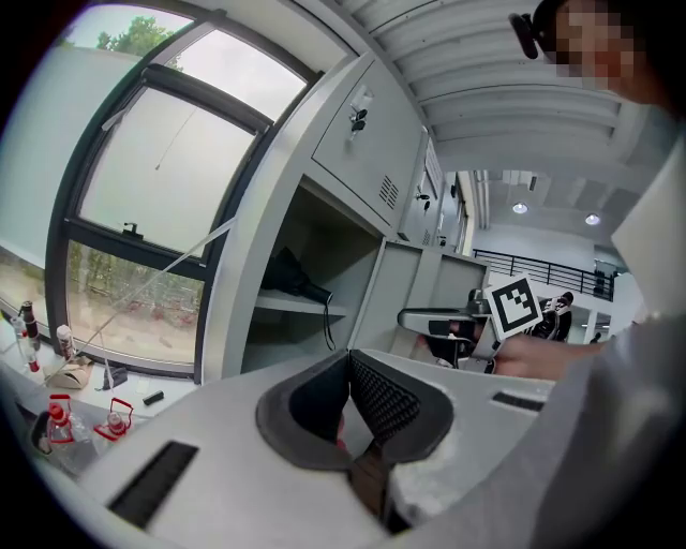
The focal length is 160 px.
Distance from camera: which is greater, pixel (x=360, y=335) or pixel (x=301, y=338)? pixel (x=301, y=338)
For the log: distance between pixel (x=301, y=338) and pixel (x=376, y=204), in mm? ~494mm
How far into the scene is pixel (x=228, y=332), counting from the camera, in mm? ~190mm
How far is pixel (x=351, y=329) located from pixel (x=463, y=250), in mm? ~6139mm
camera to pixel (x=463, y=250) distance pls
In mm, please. ~4887mm
